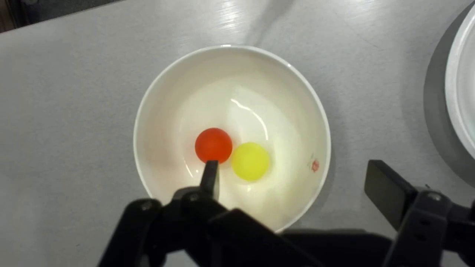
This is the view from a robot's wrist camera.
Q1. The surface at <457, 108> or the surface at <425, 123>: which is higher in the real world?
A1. the surface at <457, 108>

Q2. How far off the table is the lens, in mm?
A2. ~307 mm

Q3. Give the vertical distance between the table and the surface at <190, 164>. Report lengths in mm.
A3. ~23 mm

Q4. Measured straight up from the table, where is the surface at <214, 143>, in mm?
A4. ~40 mm

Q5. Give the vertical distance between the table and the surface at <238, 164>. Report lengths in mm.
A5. ~19 mm

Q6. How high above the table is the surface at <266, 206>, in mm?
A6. ~32 mm

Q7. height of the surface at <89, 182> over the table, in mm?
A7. ~0 mm

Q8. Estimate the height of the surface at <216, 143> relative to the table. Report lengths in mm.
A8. ~40 mm

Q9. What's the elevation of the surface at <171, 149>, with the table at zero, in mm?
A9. ~34 mm

